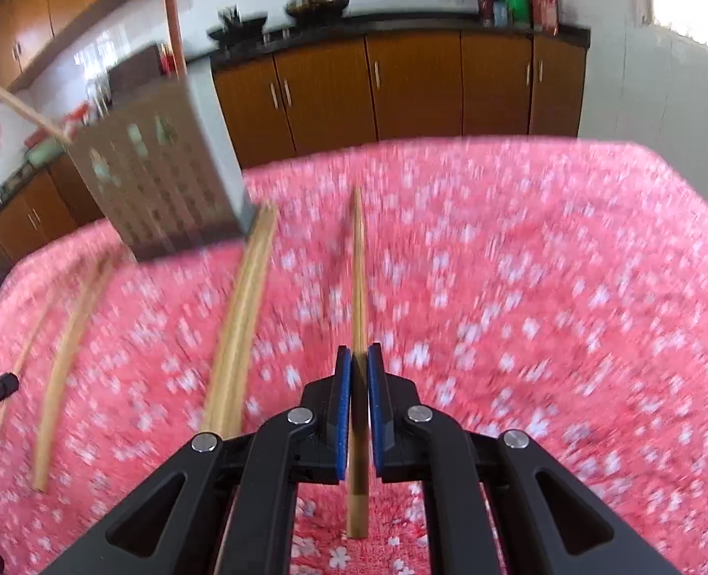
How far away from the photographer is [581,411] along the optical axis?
0.349ft

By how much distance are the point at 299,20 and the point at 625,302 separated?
1.489m

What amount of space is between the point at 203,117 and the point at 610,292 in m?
0.281

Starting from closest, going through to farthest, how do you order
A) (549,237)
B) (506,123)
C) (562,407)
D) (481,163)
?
1. (562,407)
2. (549,237)
3. (481,163)
4. (506,123)

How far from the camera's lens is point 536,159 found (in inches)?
10.58

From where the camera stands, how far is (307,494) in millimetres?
107

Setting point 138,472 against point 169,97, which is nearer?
point 138,472

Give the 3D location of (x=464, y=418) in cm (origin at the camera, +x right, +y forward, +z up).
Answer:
(4.7, 11.9, -5.7)

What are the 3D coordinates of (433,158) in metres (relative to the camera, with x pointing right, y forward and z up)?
(0.079, 0.283, 0.127)

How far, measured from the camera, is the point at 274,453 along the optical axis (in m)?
0.059

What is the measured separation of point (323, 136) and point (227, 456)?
52.01 inches

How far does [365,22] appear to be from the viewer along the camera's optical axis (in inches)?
46.19

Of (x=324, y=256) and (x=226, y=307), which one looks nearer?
(x=226, y=307)

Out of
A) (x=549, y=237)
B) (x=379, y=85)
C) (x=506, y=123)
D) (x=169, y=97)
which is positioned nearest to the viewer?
(x=169, y=97)

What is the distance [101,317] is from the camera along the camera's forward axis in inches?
7.62

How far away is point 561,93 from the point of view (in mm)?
1021

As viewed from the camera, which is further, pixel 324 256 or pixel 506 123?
pixel 506 123

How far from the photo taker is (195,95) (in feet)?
0.480

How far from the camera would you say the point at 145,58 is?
42.32 inches

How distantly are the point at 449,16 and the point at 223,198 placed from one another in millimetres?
1783

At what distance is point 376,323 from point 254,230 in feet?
0.429

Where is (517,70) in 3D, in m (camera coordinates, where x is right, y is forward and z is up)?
(0.711, 0.968, 0.939)

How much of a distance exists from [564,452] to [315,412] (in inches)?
4.28
